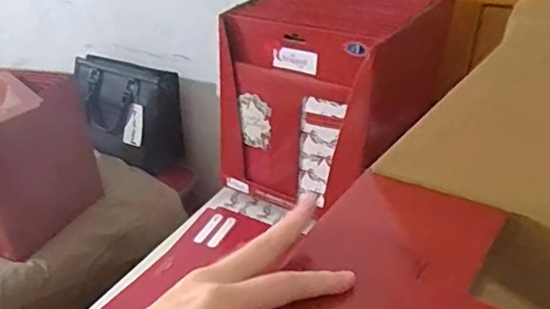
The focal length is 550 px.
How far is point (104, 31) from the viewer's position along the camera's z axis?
1243mm

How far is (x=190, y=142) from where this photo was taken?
1211 millimetres

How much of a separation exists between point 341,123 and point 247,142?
0.436ft

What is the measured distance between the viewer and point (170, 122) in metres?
1.14

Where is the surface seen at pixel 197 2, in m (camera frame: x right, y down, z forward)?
(-0.155, -0.289, 1.089)

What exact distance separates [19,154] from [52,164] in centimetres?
8.0

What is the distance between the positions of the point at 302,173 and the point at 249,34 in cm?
17.8

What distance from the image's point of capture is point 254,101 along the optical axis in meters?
0.70

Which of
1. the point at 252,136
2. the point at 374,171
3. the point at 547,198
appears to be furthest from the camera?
the point at 252,136

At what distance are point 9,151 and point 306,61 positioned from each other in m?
0.47

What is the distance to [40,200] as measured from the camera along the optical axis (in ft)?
2.95

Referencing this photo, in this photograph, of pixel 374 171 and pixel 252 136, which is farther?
pixel 252 136

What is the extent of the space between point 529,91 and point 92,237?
0.75m

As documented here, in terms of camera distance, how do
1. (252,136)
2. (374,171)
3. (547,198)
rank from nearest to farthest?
(547,198) → (374,171) → (252,136)

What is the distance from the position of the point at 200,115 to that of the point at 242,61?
0.53 meters

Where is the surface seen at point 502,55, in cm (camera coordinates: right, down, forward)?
(12.4, -5.4, 35.1)

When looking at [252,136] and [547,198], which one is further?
[252,136]

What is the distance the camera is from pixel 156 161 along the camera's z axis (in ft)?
3.76

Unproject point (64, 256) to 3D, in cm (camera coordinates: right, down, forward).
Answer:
(-35.3, 17.0, 87.2)

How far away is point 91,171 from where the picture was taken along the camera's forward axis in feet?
3.23

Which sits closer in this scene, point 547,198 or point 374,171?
point 547,198

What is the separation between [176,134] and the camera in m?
1.16

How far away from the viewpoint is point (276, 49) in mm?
666
